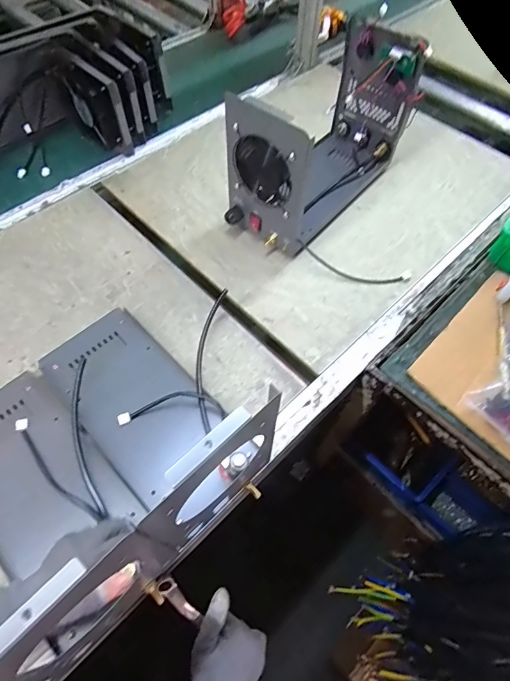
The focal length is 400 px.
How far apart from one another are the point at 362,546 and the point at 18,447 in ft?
3.244

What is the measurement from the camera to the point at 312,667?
1024mm

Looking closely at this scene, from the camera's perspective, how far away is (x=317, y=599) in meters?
1.124

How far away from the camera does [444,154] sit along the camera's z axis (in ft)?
2.961

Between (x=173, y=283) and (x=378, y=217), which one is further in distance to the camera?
(x=378, y=217)

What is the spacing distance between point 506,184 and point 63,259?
0.918 m

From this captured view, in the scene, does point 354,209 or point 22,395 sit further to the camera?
point 354,209

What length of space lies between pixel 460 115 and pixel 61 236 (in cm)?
102.3

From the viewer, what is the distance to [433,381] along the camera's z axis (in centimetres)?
59.9

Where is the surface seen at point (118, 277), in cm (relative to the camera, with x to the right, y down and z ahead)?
(-24.1, -11.0, 70.8)

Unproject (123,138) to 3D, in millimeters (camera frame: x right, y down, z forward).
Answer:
(-273, -421, 833)

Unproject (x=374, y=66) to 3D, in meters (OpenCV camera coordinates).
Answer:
(0.220, -0.504, 0.737)

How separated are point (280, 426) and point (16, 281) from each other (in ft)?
1.729

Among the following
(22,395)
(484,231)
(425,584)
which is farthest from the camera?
(484,231)

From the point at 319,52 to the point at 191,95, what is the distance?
39.0cm

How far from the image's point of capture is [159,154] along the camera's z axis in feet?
2.919

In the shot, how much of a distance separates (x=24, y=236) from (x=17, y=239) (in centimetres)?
1.4

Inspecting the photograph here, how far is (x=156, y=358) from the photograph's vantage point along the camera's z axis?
2.008 feet

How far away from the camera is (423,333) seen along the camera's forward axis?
642mm

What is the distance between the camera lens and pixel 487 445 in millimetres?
551

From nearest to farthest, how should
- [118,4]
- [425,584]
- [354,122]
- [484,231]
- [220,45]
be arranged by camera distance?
[425,584] → [484,231] → [354,122] → [220,45] → [118,4]

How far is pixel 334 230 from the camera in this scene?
0.774m

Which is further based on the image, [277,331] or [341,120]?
[341,120]
